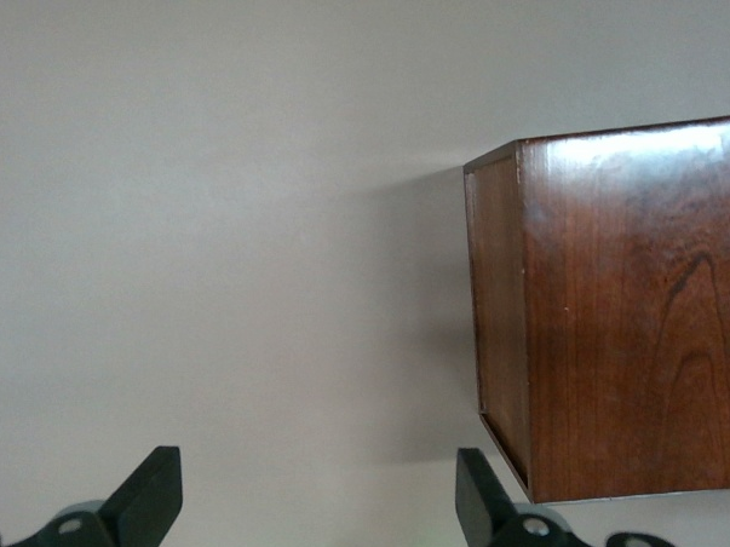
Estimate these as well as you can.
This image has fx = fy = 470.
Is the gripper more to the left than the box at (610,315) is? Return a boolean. true
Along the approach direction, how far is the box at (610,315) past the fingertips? 0.258 m from the fingertips.
